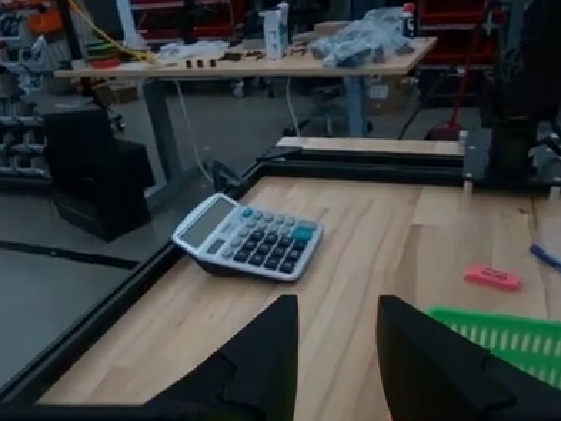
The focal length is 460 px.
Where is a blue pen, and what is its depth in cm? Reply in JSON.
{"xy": [538, 251], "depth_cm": 47.7}
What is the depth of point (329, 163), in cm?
71.4
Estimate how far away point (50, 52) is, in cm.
241.6
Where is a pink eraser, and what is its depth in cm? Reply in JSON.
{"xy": [481, 274], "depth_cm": 45.2}
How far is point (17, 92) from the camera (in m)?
2.585
